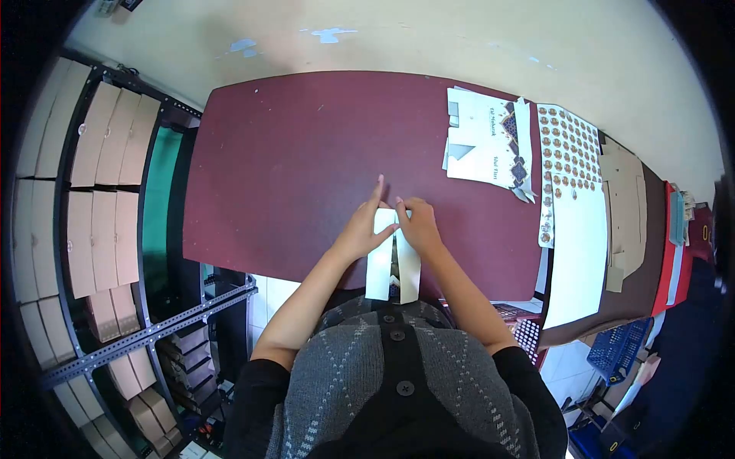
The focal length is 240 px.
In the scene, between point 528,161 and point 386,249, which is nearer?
point 386,249

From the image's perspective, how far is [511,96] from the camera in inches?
21.67

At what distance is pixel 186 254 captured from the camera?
643mm

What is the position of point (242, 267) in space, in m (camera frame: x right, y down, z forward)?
(-0.395, 0.106, 0.636)

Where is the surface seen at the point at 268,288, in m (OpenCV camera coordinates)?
(-0.678, 0.364, 1.413)

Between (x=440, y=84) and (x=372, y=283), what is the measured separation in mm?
582

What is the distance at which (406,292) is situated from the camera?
0.444 m

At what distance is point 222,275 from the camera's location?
1.303 metres

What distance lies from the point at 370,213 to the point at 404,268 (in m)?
0.128

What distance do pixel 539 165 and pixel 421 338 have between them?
2.035 ft

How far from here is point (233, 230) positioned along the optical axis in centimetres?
62.7

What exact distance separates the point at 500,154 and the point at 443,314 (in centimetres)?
45.1

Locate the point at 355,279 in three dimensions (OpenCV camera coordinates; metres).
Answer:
(-0.041, 0.121, 0.603)

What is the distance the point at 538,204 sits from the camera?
22.16 inches

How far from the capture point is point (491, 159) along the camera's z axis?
1.831 ft

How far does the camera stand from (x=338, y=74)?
590 millimetres

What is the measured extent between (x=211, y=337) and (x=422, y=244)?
6.152 feet

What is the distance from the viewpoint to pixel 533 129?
0.548 meters

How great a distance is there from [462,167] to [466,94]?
236 millimetres
